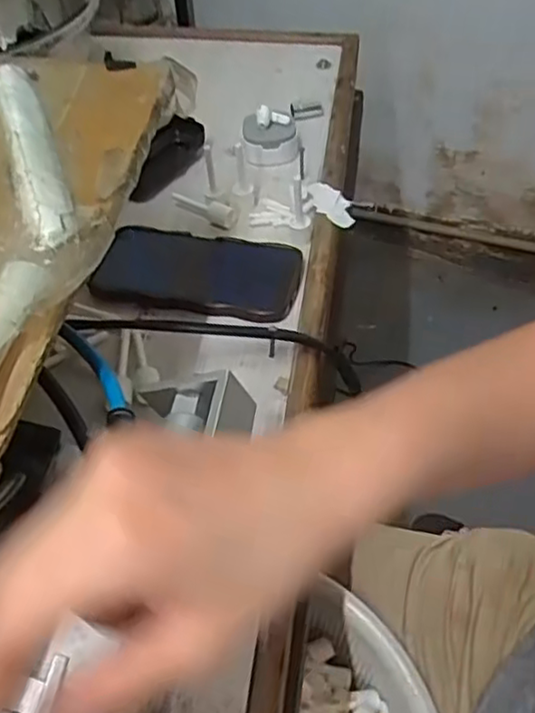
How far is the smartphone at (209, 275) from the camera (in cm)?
54.5
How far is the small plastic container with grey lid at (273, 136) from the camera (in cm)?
65.1
